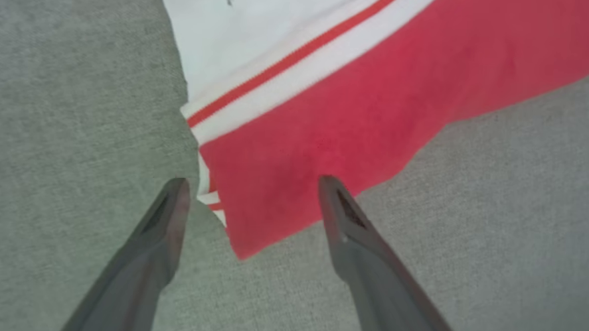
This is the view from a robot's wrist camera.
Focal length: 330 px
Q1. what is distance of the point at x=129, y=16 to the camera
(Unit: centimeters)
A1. The camera sees the point at x=129, y=16 at a depth of 11.5cm.

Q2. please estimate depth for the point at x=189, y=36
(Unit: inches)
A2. The z-distance from the camera to the point at x=189, y=36 is 4.7in.

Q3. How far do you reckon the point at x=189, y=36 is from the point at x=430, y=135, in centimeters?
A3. The estimated distance from the point at x=430, y=135 to the point at x=189, y=36 is 11.5cm.

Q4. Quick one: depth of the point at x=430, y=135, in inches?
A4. In camera coordinates, the point at x=430, y=135 has a depth of 6.1in.

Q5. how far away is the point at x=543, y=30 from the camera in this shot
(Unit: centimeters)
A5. The depth of the point at x=543, y=30 is 15.0cm.

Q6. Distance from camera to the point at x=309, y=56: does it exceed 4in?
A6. Yes

